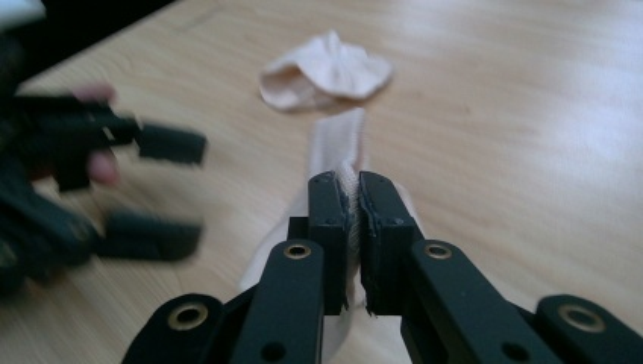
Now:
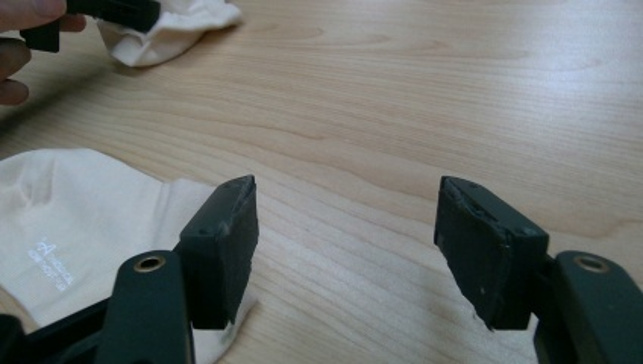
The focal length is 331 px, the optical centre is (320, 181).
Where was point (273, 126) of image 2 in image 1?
[438, 202]
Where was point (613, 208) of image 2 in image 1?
out of view
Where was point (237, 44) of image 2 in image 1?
[385, 106]
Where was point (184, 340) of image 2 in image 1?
on the gripper
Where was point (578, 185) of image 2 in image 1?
out of view
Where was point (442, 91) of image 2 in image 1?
[599, 202]
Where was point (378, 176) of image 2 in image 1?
[549, 276]
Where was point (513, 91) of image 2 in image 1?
out of view
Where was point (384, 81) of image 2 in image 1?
[540, 178]
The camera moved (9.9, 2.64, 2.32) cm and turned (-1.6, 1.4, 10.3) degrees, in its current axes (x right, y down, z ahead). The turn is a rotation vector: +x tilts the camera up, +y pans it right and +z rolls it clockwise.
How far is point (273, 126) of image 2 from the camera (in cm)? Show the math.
Match in image 1: (438, 202)
Lens distortion: small
Corrected for the turn = (438, 202) rotated by (1.6, -1.4, -10.3) degrees = (430, 172)
Disparity in x = 430 - 273 = 157 px
Pixels from centre = 430 - 320 = 110 px
Depth = (focal length * move right - pixels from centre * move ahead) / disparity = (331 * 9.9 - 110 * 2.32) / 157 = (3276.9 - 255.2) / 157 = 3021.7 / 157 = 19.2 cm
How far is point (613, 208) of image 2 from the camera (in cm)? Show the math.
Match in image 1: out of view, so can't triangulate
Depth: about 12.8 cm
